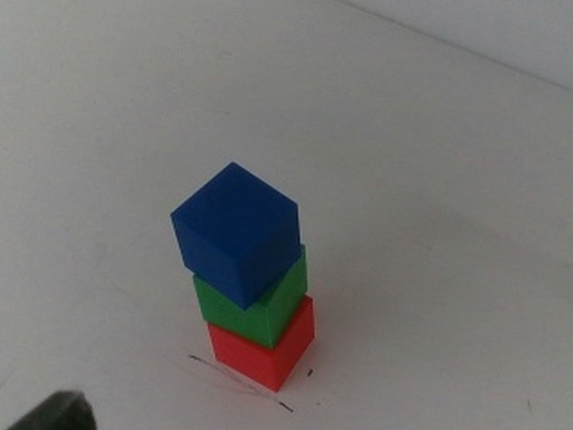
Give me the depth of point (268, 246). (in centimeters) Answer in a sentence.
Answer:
Point (268, 246) appears at a camera distance of 44.0 centimeters.
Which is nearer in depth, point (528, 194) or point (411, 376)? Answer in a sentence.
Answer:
From the camera's viewpoint, the closer of point (528, 194) and point (411, 376) is point (411, 376).
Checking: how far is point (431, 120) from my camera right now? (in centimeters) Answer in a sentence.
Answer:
In camera coordinates, point (431, 120) has a depth of 68.6 centimeters.
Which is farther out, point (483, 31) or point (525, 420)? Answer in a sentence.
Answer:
Of point (483, 31) and point (525, 420), the camera is farther from point (483, 31).
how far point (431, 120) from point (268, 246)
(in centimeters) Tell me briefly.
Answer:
Straight-line distance, point (431, 120) to point (268, 246): 29.5 centimeters.
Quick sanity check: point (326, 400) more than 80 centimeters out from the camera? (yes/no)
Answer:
No
